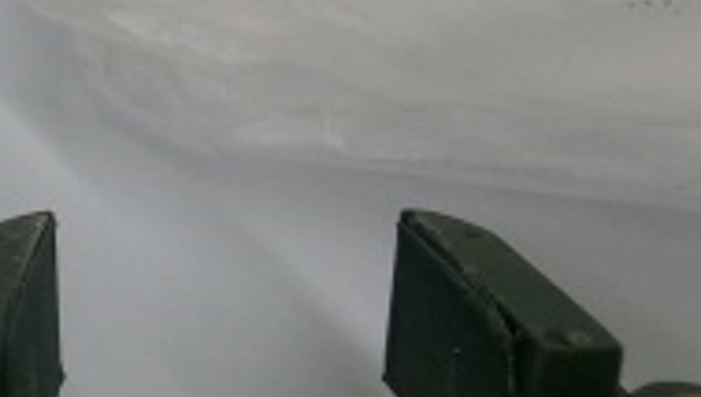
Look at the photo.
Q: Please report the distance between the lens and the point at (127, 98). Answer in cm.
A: 16.3 cm
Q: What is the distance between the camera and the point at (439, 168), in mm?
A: 150 mm
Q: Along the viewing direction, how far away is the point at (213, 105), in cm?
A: 16.0 cm
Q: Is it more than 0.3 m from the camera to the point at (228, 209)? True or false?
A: false
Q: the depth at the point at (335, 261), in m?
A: 0.142 m
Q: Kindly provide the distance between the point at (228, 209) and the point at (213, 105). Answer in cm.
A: 2.4 cm
